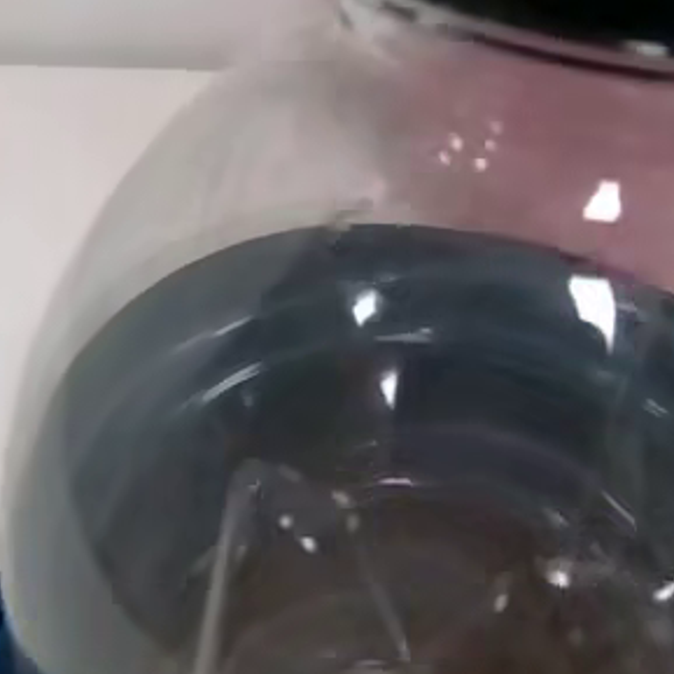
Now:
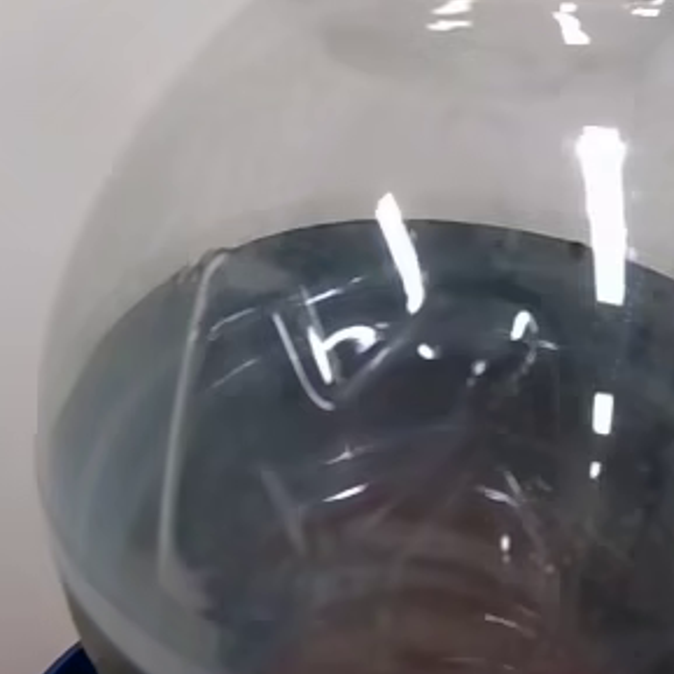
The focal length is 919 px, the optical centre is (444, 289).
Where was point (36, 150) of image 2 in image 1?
out of view
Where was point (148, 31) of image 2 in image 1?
out of view
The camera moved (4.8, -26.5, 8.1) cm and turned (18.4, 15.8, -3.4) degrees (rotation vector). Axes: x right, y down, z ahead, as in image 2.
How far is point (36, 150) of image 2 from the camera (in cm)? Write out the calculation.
Same point in image 1: out of view, so can't triangulate
Depth ≈ 20.7 cm
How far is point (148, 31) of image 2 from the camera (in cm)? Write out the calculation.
Same point in image 1: out of view, so can't triangulate
Depth ≈ 20.9 cm
